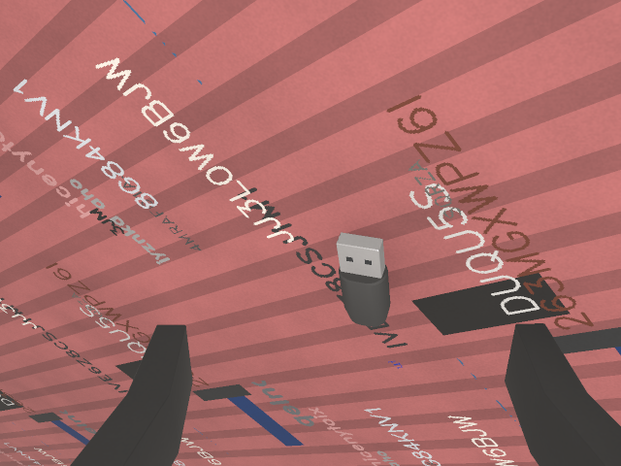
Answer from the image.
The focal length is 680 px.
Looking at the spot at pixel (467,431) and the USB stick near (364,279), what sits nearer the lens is the USB stick near (364,279).
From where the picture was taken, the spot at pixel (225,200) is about 198 millimetres away.
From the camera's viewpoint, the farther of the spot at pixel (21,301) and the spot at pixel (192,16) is the spot at pixel (21,301).
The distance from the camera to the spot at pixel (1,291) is 296 millimetres.
